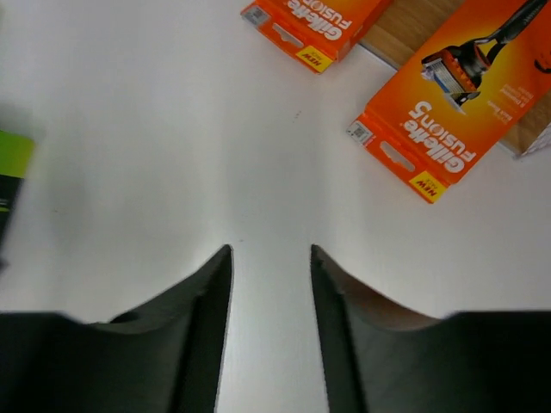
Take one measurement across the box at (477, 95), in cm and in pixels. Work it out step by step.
Real span ≈ 9.7 cm
Edges: (424, 45), (510, 127)
Apparent span = sqrt((510 - 424)^2 + (127 - 45)^2) = 119 px
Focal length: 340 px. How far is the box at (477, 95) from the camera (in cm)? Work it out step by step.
Distance from the camera = focal length * real span / apparent span = 340 * 9.7 / 119 = 27.7 cm
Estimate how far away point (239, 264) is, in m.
0.332
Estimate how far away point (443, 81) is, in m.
0.279
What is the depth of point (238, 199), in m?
0.336
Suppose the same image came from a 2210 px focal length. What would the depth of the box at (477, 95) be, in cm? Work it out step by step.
Distance from the camera = focal length * real span / apparent span = 2210 * 9.7 / 119 = 180.1 cm
